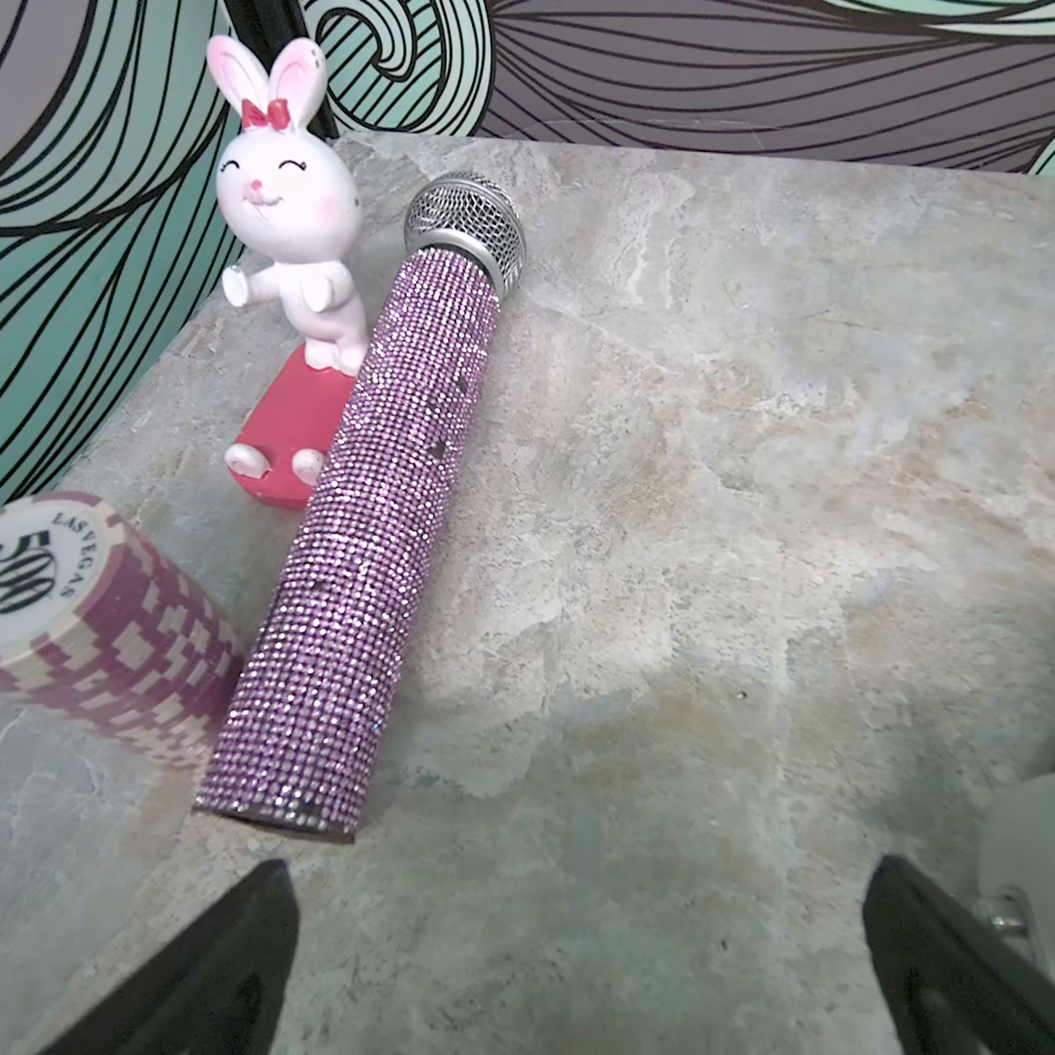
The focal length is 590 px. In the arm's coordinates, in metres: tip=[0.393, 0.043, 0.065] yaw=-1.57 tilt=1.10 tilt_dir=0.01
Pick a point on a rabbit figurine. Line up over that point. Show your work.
Rabbit figurine: pixel (287, 209)
Going straight down, the gripper lands at: (589, 914)
Gap right in the image ≈ -0.092 m
Gap up in the image ≈ 0.174 m
Image right, in the arm's axes = (cos(yaw), sin(yaw)) = (cos(-1.57), sin(-1.57)) = (0.001, -1.000)
Image up, in the arm's axes = (-sin(yaw), cos(yaw)) = (1.000, 0.001)
Move = gap right × image right + gap up × image up = -0.092 × (0.001, -1.000) + 0.174 × (1.000, 0.001) = (0.174, 0.092) m
New position = tip + move = (0.393, 0.043) + (0.174, 0.092) = (0.567, 0.135) m
Length of the move = √(0.174² + 0.092²) = 0.197 m
Lined up before the move (within 0.02 m)? 0.197 ≥ 0.02, so no
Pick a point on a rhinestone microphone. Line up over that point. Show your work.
Rhinestone microphone: pixel (369, 531)
Going straight down, the gripper lands at: (589, 914)
Gap right in the image ≈ -0.061 m
Gap up in the image ≈ 0.086 m
Image right, in the arm's axes = (cos(yaw), sin(yaw)) = (cos(-1.57), sin(-1.57)) = (0.001, -1.000)
Image up, in the arm's axes = (-sin(yaw), cos(yaw)) = (1.000, 0.001)
Move = gap right × image right + gap up × image up = -0.061 × (0.001, -1.000) + 0.086 × (1.000, 0.001) = (0.086, 0.061) m
New position = tip + move = (0.393, 0.043) + (0.086, 0.061) = (0.479, 0.104) m
Length of the move = √(0.086² + 0.061²) = 0.105 m
Lined up before the move (within 0.02 m)? 0.105 ≥ 0.02, so no
